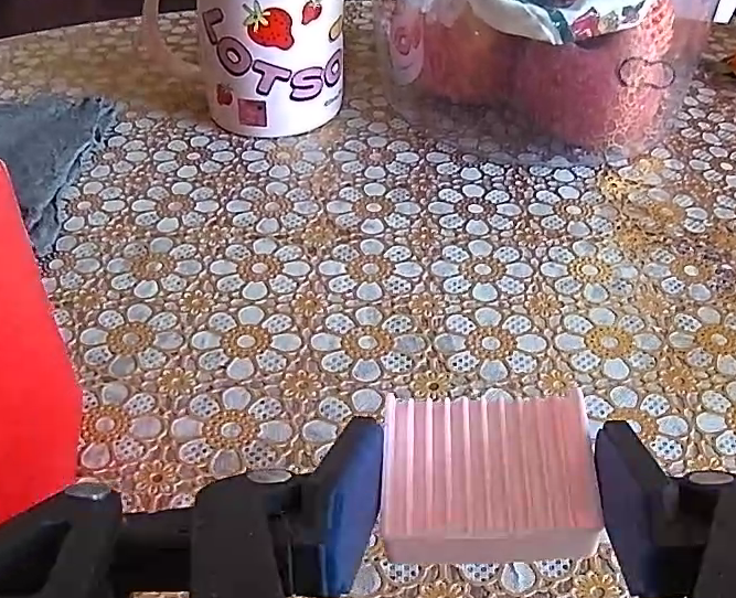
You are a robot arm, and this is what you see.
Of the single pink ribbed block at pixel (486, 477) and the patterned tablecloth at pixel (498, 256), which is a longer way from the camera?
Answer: the patterned tablecloth
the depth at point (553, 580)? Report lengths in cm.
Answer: approximately 24.6 cm
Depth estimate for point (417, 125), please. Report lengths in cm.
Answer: approximately 44.8 cm
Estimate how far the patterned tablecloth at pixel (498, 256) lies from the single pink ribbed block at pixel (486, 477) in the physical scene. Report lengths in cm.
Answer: approximately 24.3 cm
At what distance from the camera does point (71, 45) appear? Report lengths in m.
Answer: approximately 0.538 m
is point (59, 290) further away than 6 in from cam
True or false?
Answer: true
